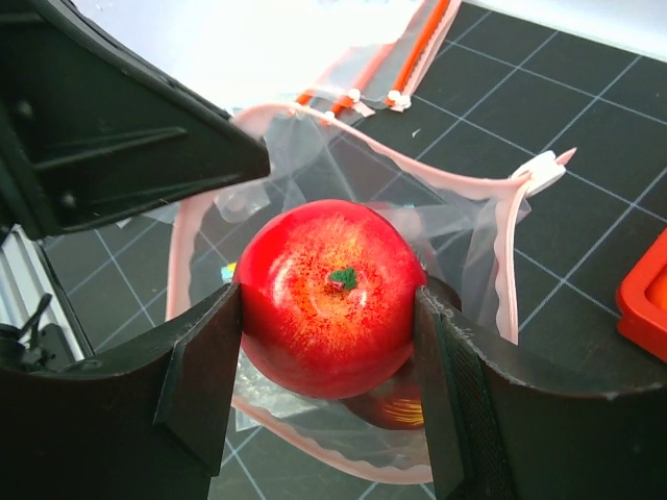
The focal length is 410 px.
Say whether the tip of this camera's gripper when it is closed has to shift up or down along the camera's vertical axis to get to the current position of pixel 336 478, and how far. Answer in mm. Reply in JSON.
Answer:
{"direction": "down", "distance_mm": 175}

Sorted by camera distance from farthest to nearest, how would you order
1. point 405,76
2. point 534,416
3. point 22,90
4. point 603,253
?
point 405,76 > point 603,253 > point 22,90 > point 534,416

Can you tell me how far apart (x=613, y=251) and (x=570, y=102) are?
0.197 metres

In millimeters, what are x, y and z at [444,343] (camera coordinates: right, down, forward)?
(25, 21, 92)

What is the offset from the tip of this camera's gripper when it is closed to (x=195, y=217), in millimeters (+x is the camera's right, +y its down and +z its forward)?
(-54, -31, 16)

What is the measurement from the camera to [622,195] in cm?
39.7

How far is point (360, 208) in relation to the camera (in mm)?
143

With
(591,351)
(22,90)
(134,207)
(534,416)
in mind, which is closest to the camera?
(534,416)

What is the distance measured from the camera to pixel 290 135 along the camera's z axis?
16.5 centimetres

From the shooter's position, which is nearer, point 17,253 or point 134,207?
point 134,207

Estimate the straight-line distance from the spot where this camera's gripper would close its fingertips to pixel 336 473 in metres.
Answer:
0.259

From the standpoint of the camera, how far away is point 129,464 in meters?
0.061

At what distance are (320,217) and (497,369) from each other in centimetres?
7.9

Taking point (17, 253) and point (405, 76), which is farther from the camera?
point (17, 253)

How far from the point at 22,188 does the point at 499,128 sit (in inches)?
18.57

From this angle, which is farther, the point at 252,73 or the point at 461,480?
the point at 252,73

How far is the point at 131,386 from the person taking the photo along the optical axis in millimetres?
54

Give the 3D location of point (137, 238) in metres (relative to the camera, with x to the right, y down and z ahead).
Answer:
(-0.263, -0.015, 0.540)

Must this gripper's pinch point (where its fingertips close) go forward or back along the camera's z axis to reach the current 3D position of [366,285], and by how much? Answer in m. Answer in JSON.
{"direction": "back", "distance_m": 0.021}

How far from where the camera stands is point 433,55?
0.563 metres

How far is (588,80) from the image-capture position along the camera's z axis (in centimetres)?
47.6

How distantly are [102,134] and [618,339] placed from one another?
390mm

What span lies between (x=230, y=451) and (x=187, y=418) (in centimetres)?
3.9

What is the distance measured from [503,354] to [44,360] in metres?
0.541

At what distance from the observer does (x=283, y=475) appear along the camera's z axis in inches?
13.86

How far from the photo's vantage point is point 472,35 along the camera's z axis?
0.566 metres

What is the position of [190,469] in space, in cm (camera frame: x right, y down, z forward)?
(-2.7, 4.2, 7.7)
